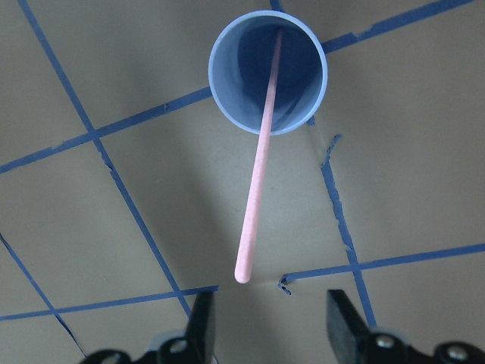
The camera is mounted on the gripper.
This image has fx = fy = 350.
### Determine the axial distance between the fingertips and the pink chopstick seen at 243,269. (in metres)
0.025 metres or so.

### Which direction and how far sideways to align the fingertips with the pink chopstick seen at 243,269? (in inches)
Best guess: 0.5 inches to the left.

